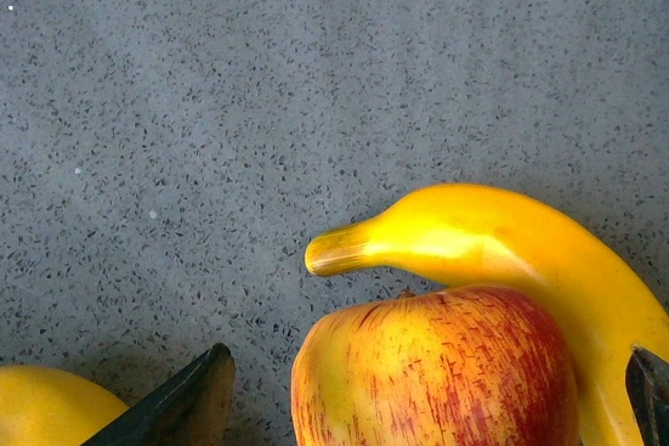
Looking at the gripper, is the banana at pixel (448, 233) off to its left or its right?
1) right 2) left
1)
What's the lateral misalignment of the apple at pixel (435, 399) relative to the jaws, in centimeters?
Right 0.2 centimeters
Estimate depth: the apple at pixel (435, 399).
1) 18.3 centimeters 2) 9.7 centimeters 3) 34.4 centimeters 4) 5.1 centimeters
2)
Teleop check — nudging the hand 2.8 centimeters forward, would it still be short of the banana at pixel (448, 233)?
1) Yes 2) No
1)
